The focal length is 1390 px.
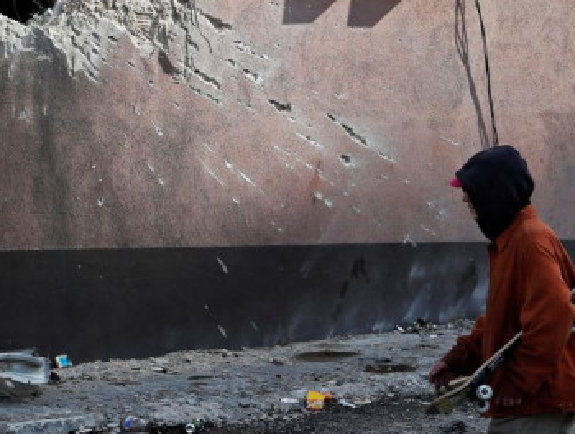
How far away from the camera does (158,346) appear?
11.8m

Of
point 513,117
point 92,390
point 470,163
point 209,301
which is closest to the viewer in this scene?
point 470,163

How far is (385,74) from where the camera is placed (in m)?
13.6

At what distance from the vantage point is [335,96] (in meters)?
13.1

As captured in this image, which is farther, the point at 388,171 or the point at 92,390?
the point at 388,171

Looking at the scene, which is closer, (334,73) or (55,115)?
(55,115)

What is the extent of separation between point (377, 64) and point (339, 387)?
12.9 ft

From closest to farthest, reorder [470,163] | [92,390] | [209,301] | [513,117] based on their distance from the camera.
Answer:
[470,163] < [92,390] < [209,301] < [513,117]

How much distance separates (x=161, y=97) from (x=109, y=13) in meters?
0.84

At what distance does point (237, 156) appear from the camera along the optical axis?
1236 centimetres

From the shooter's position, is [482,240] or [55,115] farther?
[482,240]

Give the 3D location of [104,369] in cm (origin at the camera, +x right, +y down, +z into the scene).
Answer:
(-150, 124, 1126)

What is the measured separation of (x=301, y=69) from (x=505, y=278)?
26.6 feet

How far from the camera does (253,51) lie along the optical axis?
12.5m

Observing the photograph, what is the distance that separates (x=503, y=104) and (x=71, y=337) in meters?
5.60

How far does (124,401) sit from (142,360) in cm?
186

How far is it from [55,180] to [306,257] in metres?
2.82

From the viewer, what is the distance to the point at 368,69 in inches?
528

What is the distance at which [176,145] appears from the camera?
11.9 m

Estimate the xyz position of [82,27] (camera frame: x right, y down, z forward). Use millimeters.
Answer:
(-1689, -1570, 11382)

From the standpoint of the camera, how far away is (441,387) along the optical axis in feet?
17.3

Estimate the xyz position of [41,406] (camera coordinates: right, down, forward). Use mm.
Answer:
(-1711, 1324, 9578)

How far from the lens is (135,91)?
11.7 meters
